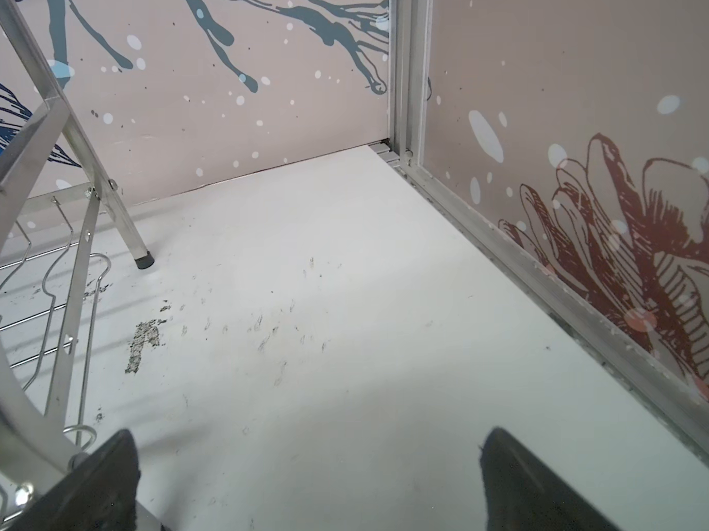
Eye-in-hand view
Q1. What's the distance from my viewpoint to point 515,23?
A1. It's about 30.2 centimeters away.

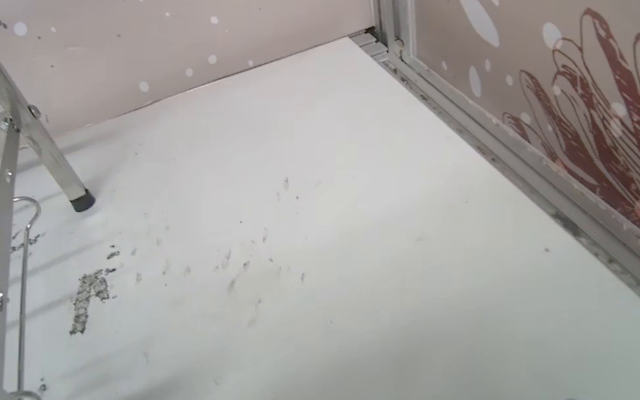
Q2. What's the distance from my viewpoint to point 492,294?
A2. It's about 24.5 centimeters away.

